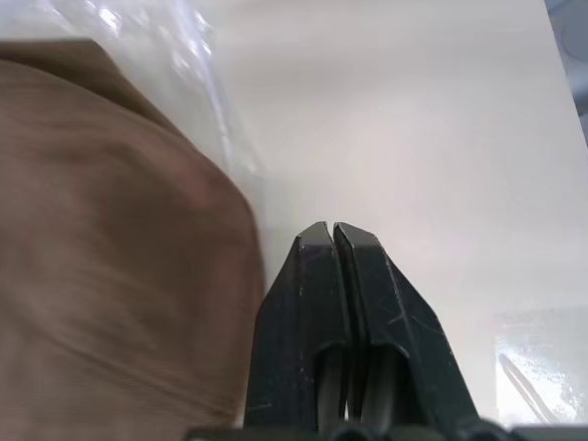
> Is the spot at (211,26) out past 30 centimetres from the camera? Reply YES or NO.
NO
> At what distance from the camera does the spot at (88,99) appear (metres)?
It's roughly 0.151 metres from the lens.
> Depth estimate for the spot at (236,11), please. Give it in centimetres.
Maybe 16.2 centimetres.
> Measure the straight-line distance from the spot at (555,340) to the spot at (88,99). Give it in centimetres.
Close to 19.0 centimetres.
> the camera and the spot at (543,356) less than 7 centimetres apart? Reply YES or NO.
NO
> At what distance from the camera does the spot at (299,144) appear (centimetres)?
Looks like 14.9 centimetres.
